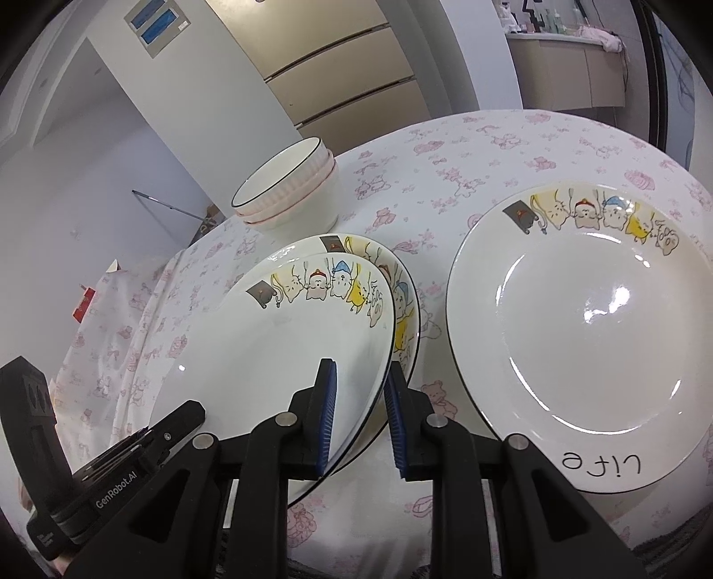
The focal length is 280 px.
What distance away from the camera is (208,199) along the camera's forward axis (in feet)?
10.20

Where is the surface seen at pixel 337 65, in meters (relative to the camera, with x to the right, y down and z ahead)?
(-0.066, -0.862, 0.742)

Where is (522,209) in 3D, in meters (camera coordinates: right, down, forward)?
(0.122, -0.065, 0.165)

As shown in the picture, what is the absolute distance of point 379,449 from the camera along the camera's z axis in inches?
5.53

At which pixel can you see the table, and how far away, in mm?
(490, 147), 276 mm

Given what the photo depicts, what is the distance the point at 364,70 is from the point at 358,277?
101.7 cm

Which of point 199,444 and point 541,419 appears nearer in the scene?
point 199,444

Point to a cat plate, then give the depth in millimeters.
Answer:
(268, 343), 211 millimeters

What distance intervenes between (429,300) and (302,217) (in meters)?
0.14

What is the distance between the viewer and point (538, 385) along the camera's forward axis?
0.12m

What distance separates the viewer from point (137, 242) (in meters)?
2.12

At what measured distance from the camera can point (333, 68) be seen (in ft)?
2.46

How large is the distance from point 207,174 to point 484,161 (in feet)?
6.04

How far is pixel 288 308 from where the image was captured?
22.1 cm

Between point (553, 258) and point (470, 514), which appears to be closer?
point (470, 514)

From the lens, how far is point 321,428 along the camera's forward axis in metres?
0.08

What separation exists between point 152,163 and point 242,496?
367.1 cm

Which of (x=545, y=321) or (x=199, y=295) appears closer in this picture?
(x=545, y=321)

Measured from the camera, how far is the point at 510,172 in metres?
0.23
